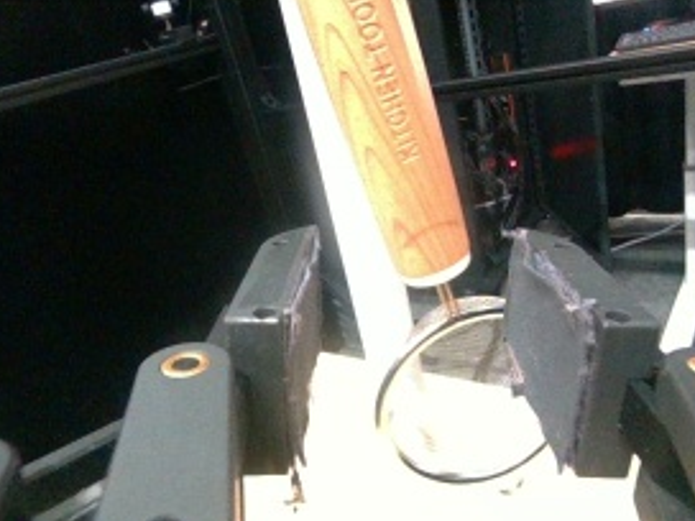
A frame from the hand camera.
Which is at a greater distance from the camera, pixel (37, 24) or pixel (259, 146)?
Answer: Pixel (259, 146).
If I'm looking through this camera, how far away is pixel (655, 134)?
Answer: ~1.74 m.
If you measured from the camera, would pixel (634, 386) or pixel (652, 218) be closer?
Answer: Pixel (634, 386).
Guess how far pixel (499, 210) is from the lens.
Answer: ~2.03 m.
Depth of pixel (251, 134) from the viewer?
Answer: ~1.38 m.
